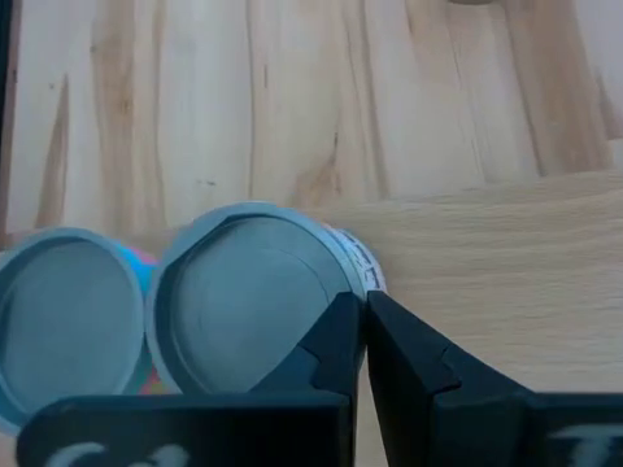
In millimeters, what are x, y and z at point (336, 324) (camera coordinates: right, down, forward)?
(5, 18, 84)

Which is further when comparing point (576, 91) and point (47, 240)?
point (576, 91)

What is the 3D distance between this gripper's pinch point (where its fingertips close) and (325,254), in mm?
17

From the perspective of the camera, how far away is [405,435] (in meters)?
0.071

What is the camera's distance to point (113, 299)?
130 millimetres

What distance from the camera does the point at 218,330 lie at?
11.7cm

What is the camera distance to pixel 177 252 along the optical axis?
11.7 centimetres

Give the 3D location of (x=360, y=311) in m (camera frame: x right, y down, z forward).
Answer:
(0.011, 0.017, 0.093)

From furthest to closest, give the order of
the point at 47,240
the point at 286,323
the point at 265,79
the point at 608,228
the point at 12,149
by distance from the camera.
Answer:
1. the point at 12,149
2. the point at 265,79
3. the point at 608,228
4. the point at 47,240
5. the point at 286,323

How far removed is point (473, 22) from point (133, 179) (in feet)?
0.697

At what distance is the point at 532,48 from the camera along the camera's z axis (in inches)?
8.56

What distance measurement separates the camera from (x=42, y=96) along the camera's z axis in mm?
275

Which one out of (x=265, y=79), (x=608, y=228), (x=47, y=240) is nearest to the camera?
(x=47, y=240)

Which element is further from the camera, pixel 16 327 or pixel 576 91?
pixel 576 91

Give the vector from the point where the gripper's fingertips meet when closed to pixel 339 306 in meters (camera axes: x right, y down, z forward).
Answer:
(-0.007, -0.004, -0.015)

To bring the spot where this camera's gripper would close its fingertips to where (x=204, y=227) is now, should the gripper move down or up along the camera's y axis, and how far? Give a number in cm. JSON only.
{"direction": "up", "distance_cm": 2.2}

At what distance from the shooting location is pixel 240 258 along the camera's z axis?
0.116m

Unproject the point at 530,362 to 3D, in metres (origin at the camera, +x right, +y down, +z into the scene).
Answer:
(0.081, 0.048, 0.153)

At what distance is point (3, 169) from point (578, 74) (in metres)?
0.340

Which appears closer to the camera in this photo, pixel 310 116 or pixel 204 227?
pixel 204 227

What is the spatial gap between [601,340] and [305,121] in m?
0.172

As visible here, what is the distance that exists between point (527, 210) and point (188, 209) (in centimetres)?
17.5

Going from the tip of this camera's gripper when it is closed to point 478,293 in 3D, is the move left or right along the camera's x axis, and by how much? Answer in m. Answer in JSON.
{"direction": "right", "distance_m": 0.052}

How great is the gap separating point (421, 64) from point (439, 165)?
0.193 feet

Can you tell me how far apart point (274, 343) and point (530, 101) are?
186mm

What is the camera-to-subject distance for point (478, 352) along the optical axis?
0.157 meters

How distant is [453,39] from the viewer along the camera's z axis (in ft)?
0.746
